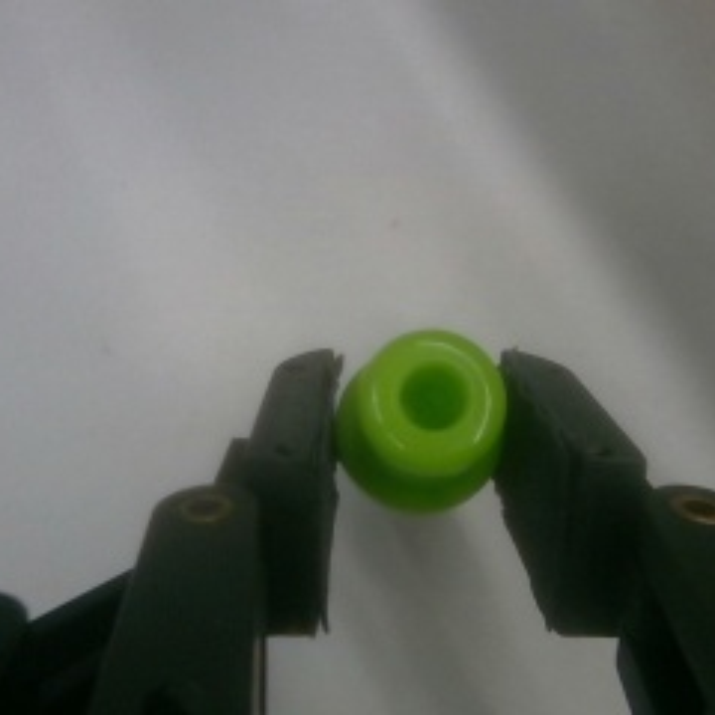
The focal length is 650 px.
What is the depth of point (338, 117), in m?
0.163
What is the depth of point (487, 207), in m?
0.155
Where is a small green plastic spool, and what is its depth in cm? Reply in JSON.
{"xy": [424, 397], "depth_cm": 8.9}
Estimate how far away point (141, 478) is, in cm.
13.3
